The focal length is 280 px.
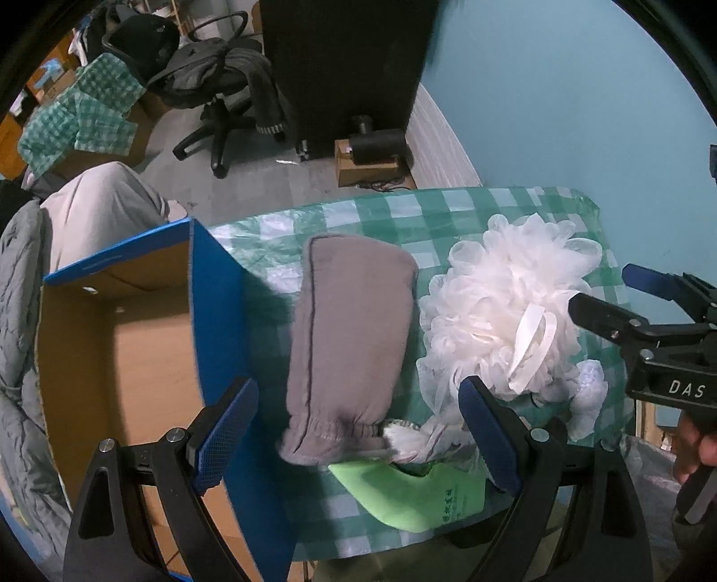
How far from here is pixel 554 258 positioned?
0.536 ft

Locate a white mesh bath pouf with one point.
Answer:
(507, 314)

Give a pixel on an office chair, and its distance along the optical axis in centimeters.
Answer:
(220, 90), 66.6 centimeters

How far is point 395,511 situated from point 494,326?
0.192m

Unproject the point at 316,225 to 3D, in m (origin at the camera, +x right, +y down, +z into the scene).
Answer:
(-0.043, -0.082, 0.284)

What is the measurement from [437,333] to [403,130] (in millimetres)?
1097

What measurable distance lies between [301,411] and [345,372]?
0.149 ft

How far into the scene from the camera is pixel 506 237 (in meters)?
0.178

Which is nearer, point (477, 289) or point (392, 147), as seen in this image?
point (477, 289)

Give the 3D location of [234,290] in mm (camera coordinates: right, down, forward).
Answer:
(-112, -11, 233)

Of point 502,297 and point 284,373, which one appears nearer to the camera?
point 502,297

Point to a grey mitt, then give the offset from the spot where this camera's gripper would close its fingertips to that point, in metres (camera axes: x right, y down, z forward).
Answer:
(350, 340), offset (-0.005, -0.005, 0.078)

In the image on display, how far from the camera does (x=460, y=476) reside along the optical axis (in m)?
0.206

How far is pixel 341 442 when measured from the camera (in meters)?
0.179

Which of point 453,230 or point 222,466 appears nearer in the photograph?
point 222,466

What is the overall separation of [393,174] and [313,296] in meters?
0.988

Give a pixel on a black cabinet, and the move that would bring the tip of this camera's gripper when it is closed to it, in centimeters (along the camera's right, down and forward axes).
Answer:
[341, 67], offset (-4.9, -77.9, 50.4)

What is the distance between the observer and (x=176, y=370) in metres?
0.237

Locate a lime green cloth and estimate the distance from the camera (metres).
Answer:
(417, 493), 0.204 metres

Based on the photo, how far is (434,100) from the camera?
70.6cm

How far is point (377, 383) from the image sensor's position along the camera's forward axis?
19.5 cm

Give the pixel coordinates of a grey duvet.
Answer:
(18, 314)

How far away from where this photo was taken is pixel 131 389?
22.6cm
